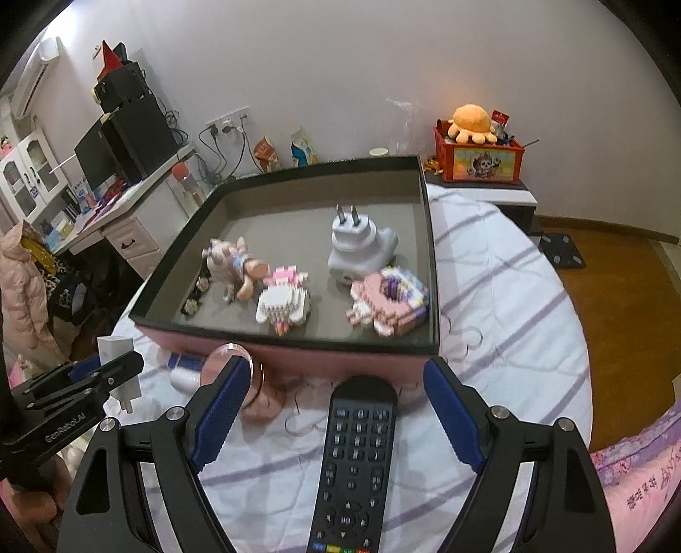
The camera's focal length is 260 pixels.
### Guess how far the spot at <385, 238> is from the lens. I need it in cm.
Looks like 22.0 cm.

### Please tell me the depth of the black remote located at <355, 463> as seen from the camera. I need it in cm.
That's 13.7 cm.

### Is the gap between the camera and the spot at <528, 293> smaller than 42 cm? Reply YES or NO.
YES.

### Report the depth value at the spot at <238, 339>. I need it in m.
Maybe 0.169 m.

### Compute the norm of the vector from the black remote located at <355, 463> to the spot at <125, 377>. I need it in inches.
It comes to 6.7 in.

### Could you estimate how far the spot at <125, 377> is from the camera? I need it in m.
0.138 m or so.

